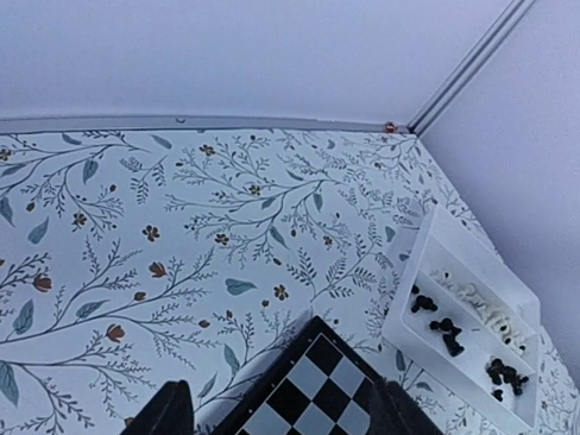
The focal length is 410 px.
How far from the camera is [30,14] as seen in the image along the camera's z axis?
0.955ft

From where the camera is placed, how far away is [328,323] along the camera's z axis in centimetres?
41.3

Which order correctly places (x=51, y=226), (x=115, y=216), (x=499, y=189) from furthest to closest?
1. (x=499, y=189)
2. (x=115, y=216)
3. (x=51, y=226)

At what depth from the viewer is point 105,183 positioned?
377 mm

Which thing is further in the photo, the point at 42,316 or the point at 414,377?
the point at 414,377

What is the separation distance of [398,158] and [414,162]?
1.71 inches

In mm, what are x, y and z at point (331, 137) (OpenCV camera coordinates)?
(65, -127, 632)

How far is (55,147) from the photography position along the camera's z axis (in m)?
0.367

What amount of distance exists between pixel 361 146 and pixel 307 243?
0.260 m

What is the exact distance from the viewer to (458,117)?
78.4 cm

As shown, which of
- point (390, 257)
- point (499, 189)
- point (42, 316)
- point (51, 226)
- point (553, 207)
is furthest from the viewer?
point (499, 189)

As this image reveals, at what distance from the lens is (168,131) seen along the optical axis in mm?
463

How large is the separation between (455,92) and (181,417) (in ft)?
2.730

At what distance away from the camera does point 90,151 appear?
15.29 inches

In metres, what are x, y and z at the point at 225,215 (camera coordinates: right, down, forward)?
(-0.070, -0.002, 0.432)

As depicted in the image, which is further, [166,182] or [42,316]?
[166,182]

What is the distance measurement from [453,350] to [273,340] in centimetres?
24.7

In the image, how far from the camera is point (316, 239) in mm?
480

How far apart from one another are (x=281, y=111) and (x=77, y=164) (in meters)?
0.328

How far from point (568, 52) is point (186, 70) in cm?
66.4

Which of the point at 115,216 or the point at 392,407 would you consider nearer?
the point at 392,407

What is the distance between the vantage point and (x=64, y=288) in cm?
29.8

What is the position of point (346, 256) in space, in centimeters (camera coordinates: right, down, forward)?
(6.8, 4.7, 48.8)
